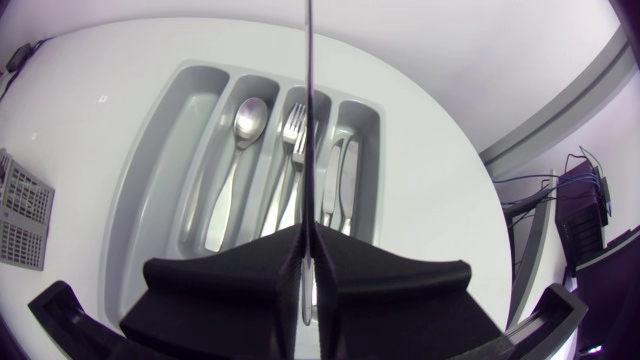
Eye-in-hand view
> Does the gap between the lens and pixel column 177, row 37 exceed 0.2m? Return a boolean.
True
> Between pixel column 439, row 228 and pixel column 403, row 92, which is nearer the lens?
pixel column 439, row 228
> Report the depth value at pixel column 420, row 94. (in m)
0.412
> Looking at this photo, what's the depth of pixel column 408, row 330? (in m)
0.032
